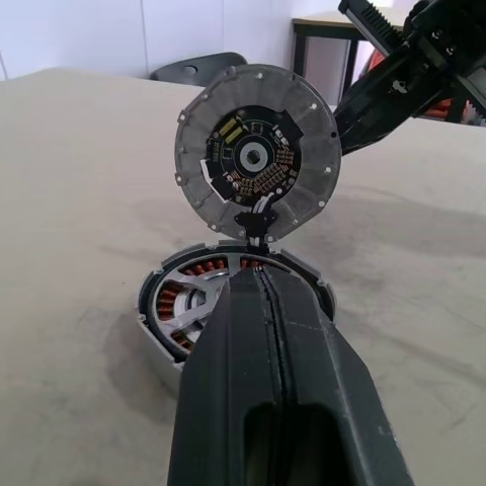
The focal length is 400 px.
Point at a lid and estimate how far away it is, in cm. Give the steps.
Pixel: (258, 146)
Opposite edges: (196, 211), (320, 96)
Apparent span = sqrt((320 - 196)^2 + (211 - 96)^2) = 169 px
Real span ≈ 7.9 cm
Depth = focal length * real span / apparent span = 400 * 7.9 / 169 = 18.7 cm
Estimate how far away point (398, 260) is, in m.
0.25
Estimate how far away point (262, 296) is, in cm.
7.8
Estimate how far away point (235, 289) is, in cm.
8.1
